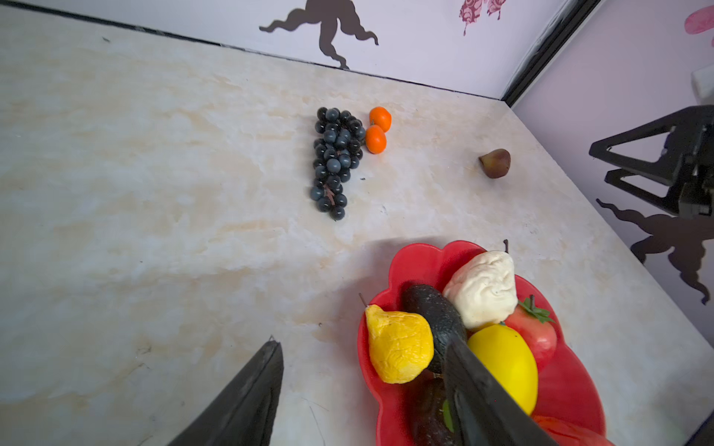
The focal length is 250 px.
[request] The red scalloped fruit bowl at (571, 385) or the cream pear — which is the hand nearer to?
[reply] the cream pear
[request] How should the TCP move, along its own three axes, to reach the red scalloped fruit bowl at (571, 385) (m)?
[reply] It's 0.226 meters right, 0.186 meters down and 0.098 meters forward in the gripper's frame.
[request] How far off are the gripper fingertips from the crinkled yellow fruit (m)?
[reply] 0.114 meters in a straight line.
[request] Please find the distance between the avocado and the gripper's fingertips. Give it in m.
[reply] It's 0.169 meters.
